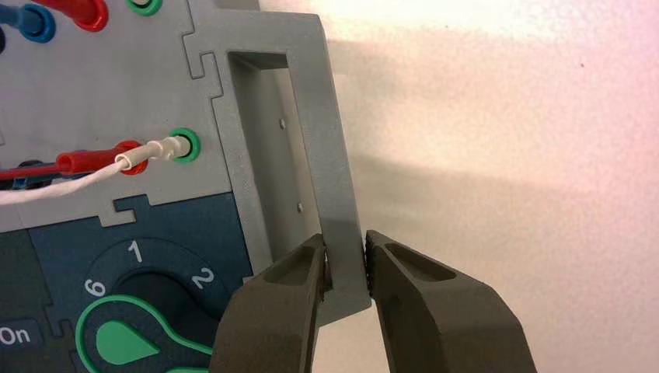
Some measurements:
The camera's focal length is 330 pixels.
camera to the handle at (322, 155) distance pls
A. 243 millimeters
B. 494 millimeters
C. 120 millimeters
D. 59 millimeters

C

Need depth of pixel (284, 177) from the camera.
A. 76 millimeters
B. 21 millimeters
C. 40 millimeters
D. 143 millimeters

D

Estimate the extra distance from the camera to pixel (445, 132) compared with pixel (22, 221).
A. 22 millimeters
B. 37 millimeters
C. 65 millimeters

C

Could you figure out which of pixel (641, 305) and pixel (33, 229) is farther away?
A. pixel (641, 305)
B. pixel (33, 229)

A

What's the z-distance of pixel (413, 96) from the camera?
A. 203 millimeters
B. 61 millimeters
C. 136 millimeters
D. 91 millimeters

A

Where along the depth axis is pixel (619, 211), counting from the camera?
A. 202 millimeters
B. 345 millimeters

A

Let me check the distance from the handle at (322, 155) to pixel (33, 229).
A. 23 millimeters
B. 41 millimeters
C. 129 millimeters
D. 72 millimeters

C

